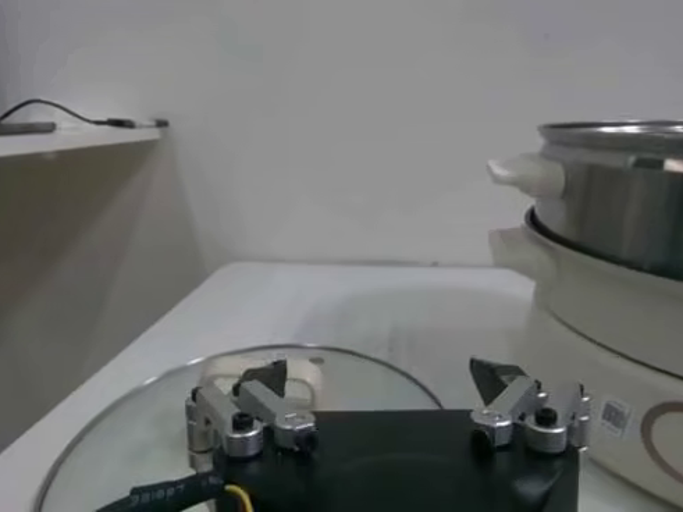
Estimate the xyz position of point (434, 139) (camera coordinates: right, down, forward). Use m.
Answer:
(0.134, -0.166, 0.652)

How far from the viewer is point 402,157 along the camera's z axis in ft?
2.188

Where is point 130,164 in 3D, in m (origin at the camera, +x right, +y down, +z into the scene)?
(-0.337, -0.145, 0.739)

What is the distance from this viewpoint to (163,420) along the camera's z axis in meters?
0.369

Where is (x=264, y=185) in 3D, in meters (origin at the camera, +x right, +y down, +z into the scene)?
(-0.118, -0.108, 0.714)

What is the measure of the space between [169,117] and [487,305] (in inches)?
21.35

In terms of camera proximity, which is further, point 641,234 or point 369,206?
point 369,206

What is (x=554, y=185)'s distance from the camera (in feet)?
0.975

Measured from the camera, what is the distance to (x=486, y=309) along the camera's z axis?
0.553 m

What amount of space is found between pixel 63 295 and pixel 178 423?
59.7cm

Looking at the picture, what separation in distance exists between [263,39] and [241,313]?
386 mm

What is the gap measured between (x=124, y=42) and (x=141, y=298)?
1.345ft

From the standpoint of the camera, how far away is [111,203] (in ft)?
2.503

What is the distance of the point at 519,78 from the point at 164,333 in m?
0.555

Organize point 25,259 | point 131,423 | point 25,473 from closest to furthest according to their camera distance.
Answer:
point 25,473 → point 131,423 → point 25,259

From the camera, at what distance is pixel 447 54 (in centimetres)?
61.6

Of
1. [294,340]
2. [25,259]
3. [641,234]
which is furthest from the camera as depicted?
[25,259]

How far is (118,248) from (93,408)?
45.3 centimetres

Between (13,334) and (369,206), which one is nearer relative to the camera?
(369,206)

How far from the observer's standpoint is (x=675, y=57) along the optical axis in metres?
0.569

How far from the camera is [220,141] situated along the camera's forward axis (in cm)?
70.5

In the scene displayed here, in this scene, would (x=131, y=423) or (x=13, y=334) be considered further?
(x=13, y=334)

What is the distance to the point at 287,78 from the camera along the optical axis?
2.169 feet
